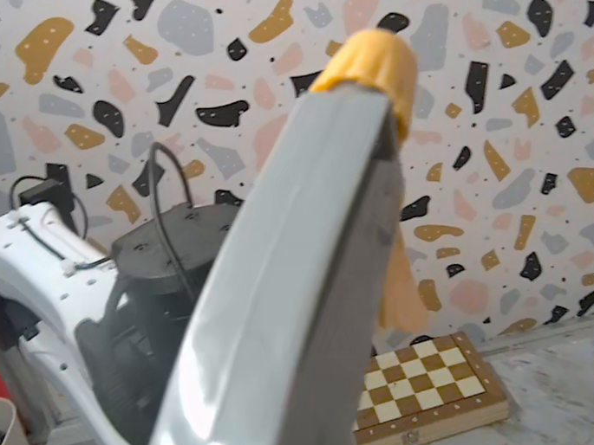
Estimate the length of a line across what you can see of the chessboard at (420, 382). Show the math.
True size ≈ 11.9 cm
Edge pixels: (409, 345), (437, 439)
Size in the image = √((437 - 409)² + (439 - 345)²) = 98 px
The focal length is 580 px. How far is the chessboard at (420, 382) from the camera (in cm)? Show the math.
Distance from the camera = focal length · true size / size in the image = 580 · 11.9 / 98 = 70.4 cm
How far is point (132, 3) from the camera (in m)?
0.60
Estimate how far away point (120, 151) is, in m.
0.67
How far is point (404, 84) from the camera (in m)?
0.09
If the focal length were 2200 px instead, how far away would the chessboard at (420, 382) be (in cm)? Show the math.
Distance from the camera = focal length · true size / size in the image = 2200 · 11.9 / 98 = 267.1 cm
